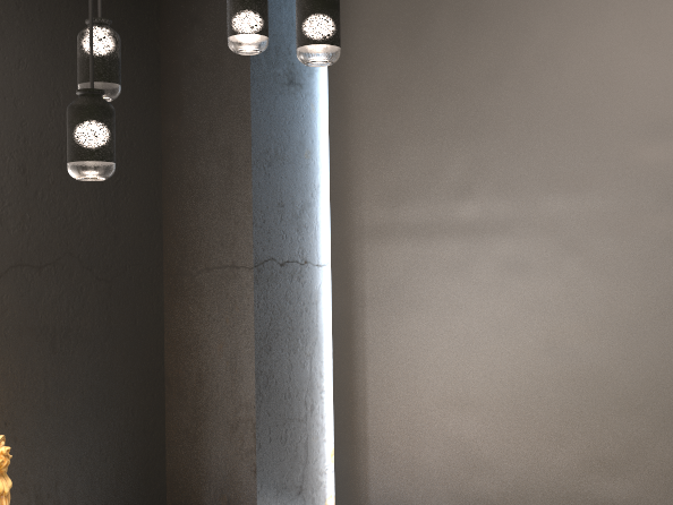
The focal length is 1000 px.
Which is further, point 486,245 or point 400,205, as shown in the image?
point 400,205

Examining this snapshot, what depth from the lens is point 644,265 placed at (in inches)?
136

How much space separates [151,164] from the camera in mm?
4752

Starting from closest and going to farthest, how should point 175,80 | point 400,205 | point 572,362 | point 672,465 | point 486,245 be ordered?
point 672,465 < point 572,362 < point 486,245 < point 400,205 < point 175,80

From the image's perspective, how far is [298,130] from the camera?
4.49 metres

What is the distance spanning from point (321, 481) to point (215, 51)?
2003 millimetres

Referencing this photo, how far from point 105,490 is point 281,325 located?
1.13 meters

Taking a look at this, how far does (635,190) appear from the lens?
3.48 metres

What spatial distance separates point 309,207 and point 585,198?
4.46 ft

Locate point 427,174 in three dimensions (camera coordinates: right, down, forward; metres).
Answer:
(0.38, -0.32, 4.15)

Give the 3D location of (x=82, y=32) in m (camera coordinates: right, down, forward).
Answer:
(-0.72, -0.63, 2.81)

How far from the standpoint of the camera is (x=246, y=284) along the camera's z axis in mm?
4335

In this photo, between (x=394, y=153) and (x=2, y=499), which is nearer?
(x=2, y=499)

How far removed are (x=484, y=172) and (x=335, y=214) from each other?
33.5 inches

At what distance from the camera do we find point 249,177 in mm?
4312

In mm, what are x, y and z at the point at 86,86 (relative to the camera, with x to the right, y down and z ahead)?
(-6135, -4077, 24348)

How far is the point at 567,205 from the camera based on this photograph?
368 cm

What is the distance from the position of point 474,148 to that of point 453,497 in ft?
4.60

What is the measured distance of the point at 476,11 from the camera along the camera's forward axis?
13.0 ft

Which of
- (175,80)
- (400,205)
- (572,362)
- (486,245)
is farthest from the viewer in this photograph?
(175,80)

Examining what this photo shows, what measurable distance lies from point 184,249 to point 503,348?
5.28ft

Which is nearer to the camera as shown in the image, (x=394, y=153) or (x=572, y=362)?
(x=572, y=362)

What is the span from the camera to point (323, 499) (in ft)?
15.0
